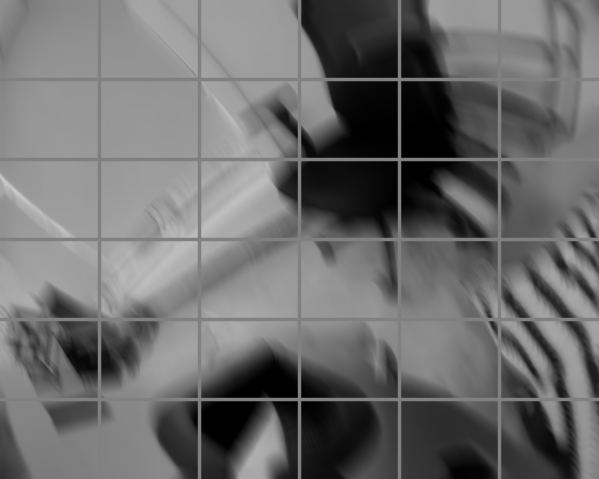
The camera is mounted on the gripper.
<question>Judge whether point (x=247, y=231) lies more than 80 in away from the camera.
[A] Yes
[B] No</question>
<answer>[B] No</answer>
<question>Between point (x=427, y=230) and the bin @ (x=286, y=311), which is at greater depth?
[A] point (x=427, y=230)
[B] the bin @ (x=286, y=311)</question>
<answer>[A] point (x=427, y=230)</answer>
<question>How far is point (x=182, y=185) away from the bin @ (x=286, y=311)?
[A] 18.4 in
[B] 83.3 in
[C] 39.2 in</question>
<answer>[C] 39.2 in</answer>
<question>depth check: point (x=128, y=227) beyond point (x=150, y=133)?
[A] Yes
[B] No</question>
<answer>[A] Yes</answer>
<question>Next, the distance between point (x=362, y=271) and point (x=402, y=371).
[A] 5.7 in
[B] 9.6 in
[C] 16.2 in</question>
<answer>[C] 16.2 in</answer>
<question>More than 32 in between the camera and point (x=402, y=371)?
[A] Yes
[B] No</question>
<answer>[B] No</answer>
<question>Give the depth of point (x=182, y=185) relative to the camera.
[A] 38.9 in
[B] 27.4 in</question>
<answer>[A] 38.9 in</answer>
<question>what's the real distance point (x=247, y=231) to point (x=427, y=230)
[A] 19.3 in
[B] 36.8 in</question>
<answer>[B] 36.8 in</answer>
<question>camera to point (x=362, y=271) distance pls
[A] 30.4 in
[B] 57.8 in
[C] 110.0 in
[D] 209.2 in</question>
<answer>[A] 30.4 in</answer>
